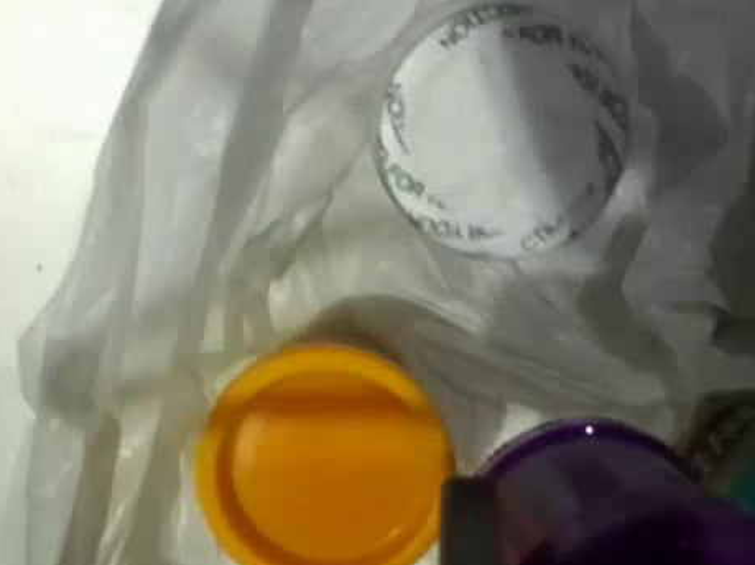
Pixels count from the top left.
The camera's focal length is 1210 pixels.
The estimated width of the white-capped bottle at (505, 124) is 1.6 inches.
